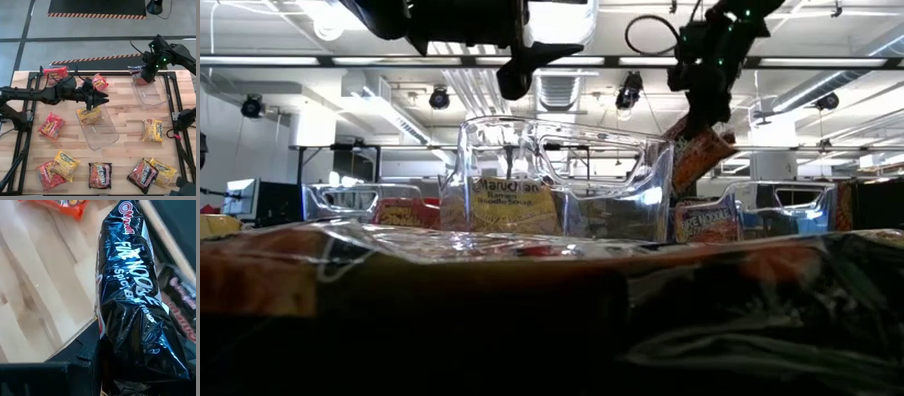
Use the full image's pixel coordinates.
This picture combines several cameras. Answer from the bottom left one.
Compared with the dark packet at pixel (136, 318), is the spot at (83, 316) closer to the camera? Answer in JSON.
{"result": false}
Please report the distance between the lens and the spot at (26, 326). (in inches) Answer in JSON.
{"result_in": 12.7}
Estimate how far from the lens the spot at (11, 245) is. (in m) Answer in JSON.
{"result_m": 0.340}
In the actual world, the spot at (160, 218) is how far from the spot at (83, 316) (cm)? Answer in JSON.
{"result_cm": 22.2}
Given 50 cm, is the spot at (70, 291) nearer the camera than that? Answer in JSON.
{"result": true}
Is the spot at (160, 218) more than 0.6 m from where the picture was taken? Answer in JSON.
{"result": false}
